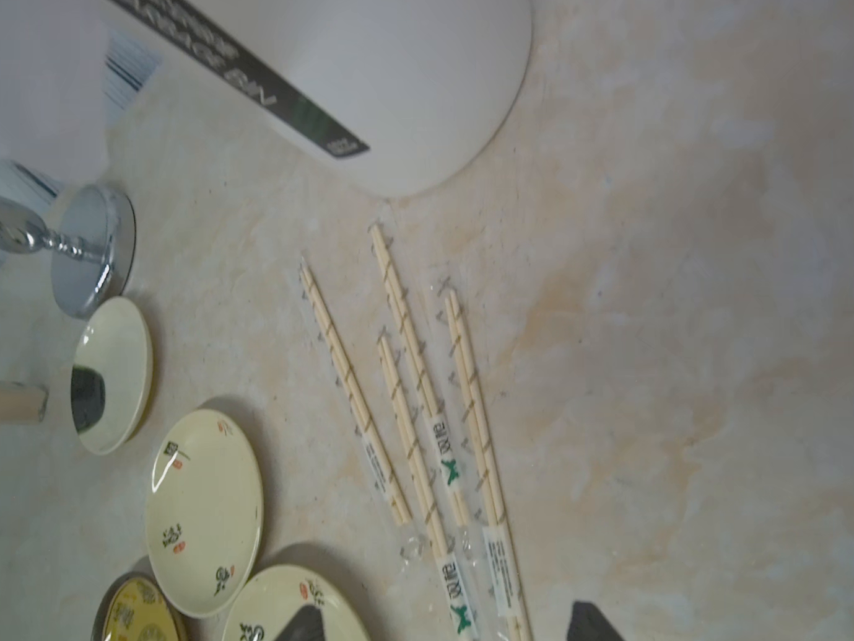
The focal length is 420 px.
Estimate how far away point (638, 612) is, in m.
0.192
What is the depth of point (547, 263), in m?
0.225
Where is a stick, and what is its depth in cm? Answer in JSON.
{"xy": [400, 511], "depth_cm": 25.6}
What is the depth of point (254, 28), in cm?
15.0
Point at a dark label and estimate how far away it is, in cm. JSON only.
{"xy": [178, 33], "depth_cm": 14.8}
